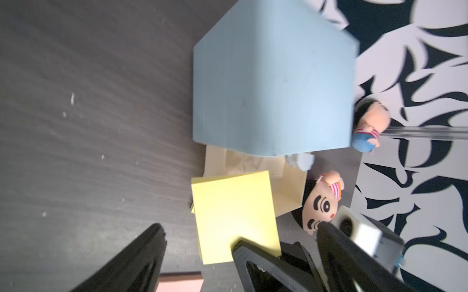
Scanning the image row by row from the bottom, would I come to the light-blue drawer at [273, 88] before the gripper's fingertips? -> No.
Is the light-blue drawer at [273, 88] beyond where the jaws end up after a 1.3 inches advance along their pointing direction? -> Yes.
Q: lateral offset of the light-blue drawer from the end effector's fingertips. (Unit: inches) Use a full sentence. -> The lateral shift required before the jaws line up with the light-blue drawer is 1.1 inches to the right.
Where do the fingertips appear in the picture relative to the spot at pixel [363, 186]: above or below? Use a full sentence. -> In the picture, the fingertips are below the spot at pixel [363, 186].
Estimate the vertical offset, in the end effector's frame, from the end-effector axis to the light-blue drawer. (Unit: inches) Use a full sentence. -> In the gripper's frame, the light-blue drawer sits relative to its pointing line, up or down, at 2.5 inches up.
